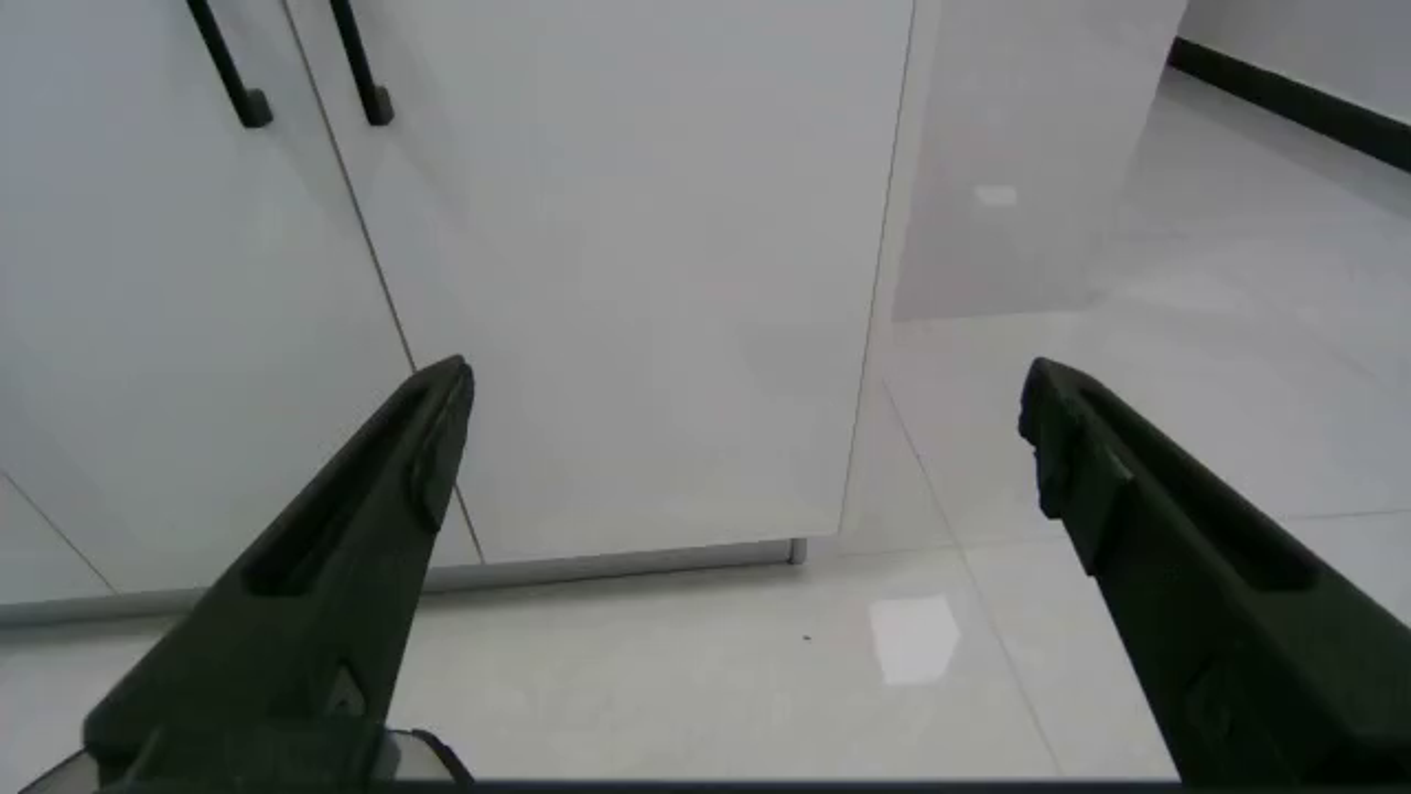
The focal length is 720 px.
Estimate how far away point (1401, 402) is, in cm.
100.8
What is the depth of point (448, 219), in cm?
51.9
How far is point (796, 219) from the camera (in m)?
0.54
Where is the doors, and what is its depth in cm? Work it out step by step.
Location: (618, 243)
Edge pixels: (389, 281), (874, 281)
Span in pixels = 874 − 389 = 485 px
Actual span ≈ 37.5 cm
Depth = focal length × actual span ÷ span in pixels = 720 × 37.5 ÷ 485 = 55.7 cm
